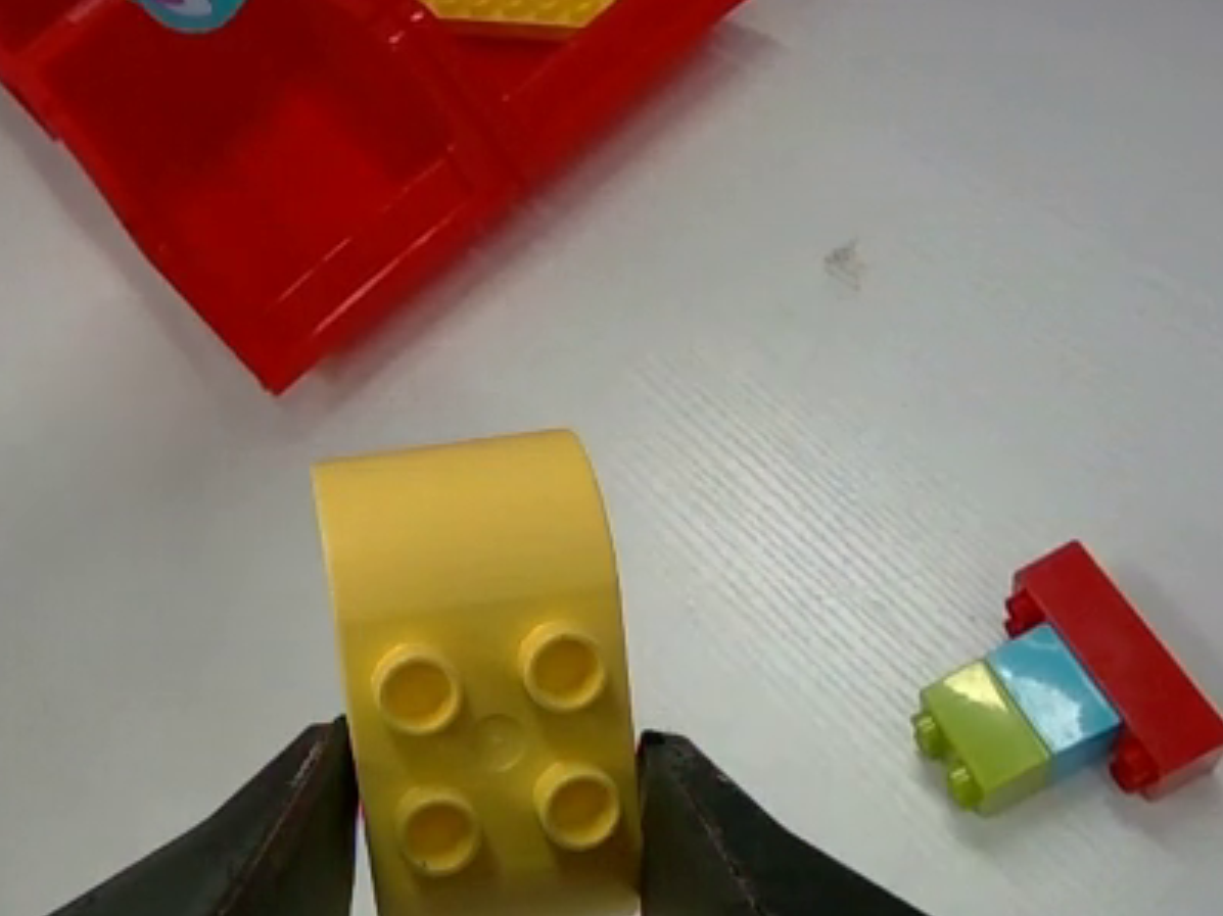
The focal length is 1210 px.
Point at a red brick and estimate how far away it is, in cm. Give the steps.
Location: (1120, 669)
Edges: (1025, 570), (1190, 775)
Apparent size = √((1190 - 1025)² + (775 - 570)²) = 263 px
Actual size ≈ 6.4 cm
Distance from the camera = focal length × actual size / apparent size = 1210 × 6.4 / 263 = 29.4 cm
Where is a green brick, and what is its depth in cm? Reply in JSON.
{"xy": [976, 730], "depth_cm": 30.7}
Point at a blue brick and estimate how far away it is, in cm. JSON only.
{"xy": [1052, 690], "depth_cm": 30.4}
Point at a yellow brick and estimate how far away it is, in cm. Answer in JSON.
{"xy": [479, 623], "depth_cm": 13.1}
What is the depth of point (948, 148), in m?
0.414
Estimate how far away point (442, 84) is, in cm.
42.1
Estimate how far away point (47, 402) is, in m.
0.520
